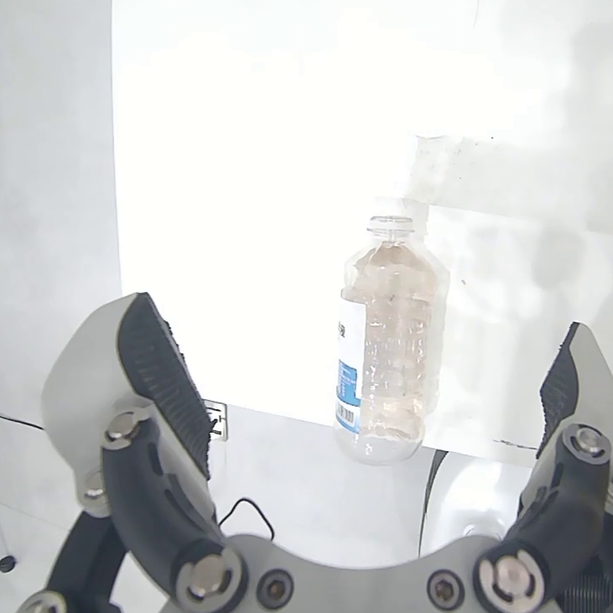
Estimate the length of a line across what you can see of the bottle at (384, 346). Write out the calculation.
Real size ≈ 18.5 cm
Edges: (376, 464), (395, 203)
Apparent size = √((395 - 376)² + (464 - 203)²) = 262 px
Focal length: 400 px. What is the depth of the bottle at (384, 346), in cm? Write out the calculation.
Depth = focal length · real size / apparent size = 400 · 18.5 / 262 = 28.2 cm
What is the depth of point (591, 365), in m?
0.107
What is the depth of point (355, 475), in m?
1.072
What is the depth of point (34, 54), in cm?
97.9
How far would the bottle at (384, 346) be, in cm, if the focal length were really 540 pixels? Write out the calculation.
Depth = focal length · real size / apparent size = 540 · 18.5 / 262 = 38.1 cm
